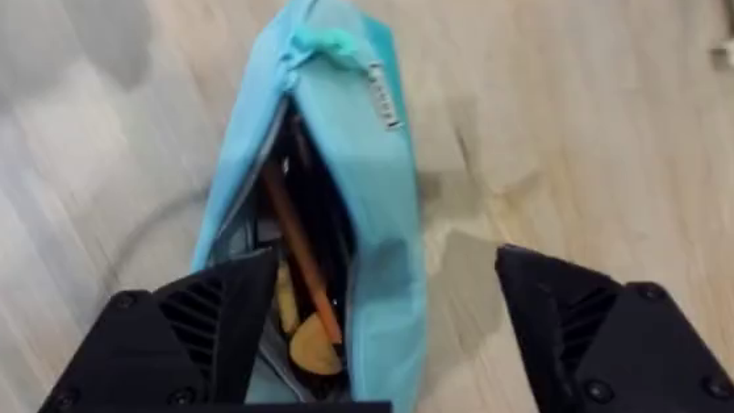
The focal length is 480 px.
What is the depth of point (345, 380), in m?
0.287
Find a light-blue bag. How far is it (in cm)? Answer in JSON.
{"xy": [321, 66], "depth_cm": 19.6}
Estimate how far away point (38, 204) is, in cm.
26.3
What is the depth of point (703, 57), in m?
0.328
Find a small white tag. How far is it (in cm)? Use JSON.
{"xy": [383, 100], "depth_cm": 24.1}
